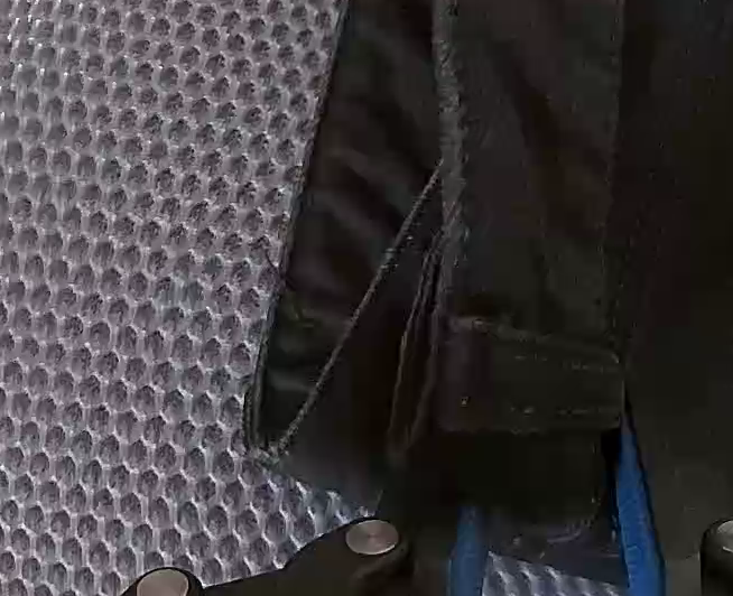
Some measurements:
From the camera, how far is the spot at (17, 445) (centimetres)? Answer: Around 13.3 centimetres.
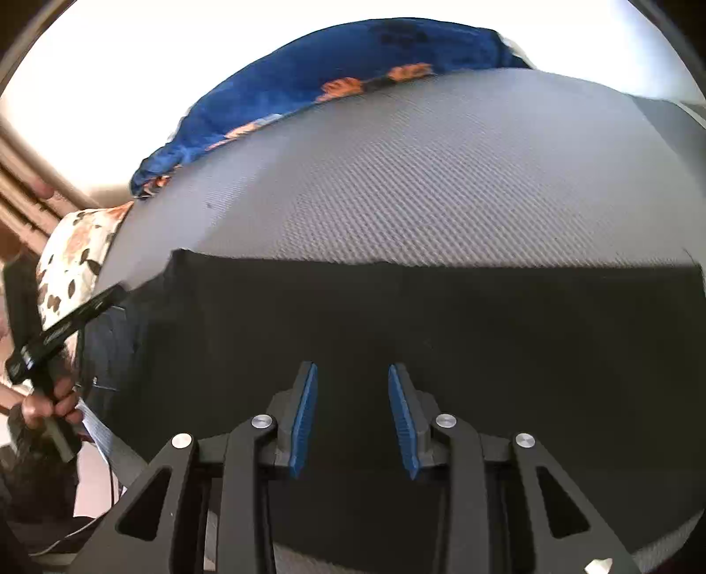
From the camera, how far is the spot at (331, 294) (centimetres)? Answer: Around 18.2 centimetres.
